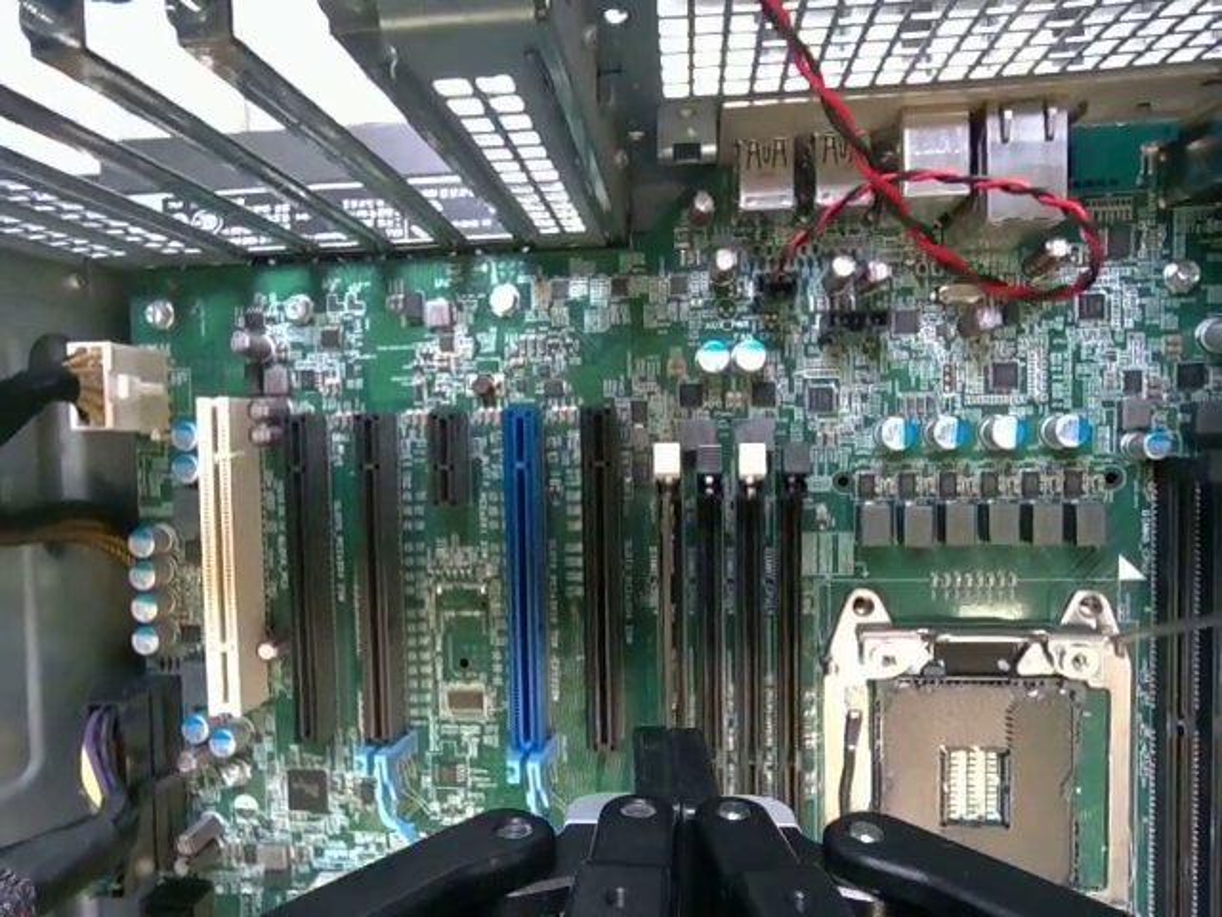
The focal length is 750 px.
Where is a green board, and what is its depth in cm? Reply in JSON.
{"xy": [608, 325], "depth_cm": 20.1}
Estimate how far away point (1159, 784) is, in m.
0.189
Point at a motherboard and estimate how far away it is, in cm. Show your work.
Location: (489, 514)
Edge pixels: (144, 520), (1190, 518)
Span in the image = √((1190 - 144)² + (520 - 518)²) = 1046 px
Actual span ≈ 28.0 cm
Depth = focal length × actual span / span in the image = 750 × 28.0 / 1046 = 20.1 cm
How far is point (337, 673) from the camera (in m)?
0.211
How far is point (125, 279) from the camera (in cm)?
21.4
